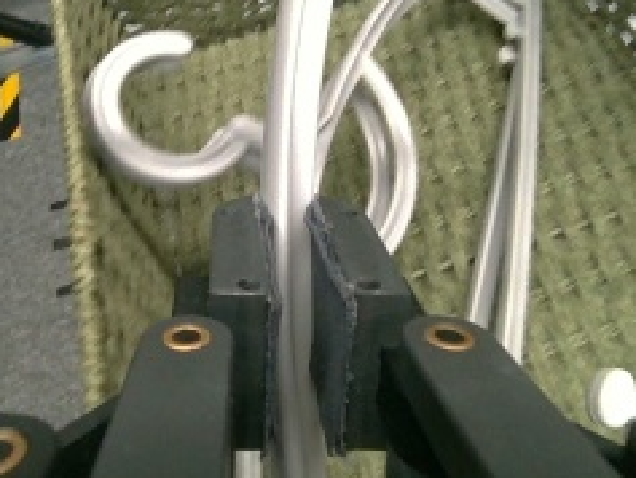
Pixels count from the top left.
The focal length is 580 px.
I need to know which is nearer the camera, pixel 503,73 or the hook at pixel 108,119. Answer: the hook at pixel 108,119
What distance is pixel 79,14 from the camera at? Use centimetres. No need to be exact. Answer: 23cm
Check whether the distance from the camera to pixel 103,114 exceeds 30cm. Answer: no
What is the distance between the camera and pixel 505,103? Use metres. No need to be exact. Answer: 0.31m
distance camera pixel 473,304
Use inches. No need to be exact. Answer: 10in
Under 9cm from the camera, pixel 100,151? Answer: no
